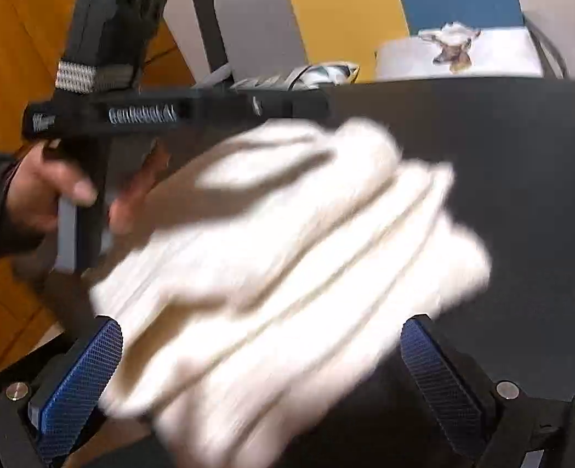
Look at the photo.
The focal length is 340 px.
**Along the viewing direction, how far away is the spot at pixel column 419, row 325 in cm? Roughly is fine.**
10 cm

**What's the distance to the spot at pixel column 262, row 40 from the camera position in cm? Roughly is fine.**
121 cm

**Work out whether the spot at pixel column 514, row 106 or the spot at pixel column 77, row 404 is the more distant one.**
the spot at pixel column 514, row 106

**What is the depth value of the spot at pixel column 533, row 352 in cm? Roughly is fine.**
16 cm

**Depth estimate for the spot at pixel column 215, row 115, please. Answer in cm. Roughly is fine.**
17 cm

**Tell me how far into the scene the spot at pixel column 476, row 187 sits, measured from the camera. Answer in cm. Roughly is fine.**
28 cm

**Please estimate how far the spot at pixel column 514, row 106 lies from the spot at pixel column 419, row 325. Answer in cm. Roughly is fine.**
42 cm

